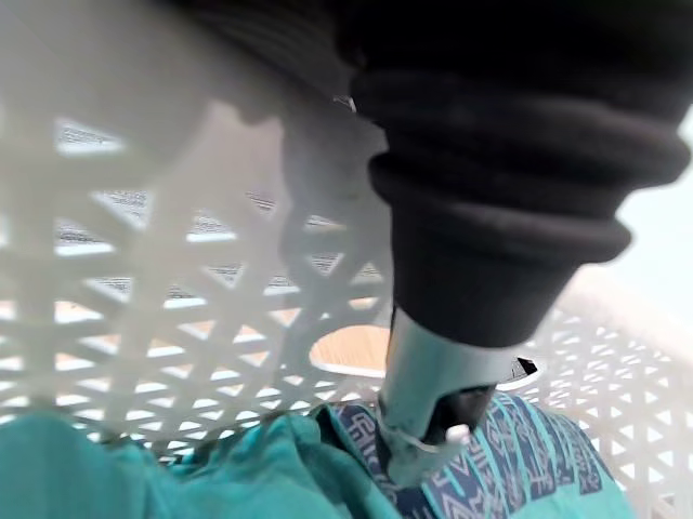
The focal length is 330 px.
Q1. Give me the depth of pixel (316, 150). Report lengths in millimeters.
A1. Around 77 mm.

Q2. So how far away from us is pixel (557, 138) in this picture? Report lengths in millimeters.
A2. The camera is 44 mm from pixel (557, 138).

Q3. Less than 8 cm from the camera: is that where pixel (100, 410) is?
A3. no

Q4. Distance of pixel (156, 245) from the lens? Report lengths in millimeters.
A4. Pixel (156, 245) sits about 86 mm away.

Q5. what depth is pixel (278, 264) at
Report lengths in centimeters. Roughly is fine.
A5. Close to 9 cm.

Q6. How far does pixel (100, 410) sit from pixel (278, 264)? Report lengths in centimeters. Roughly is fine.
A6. It's about 9 cm.

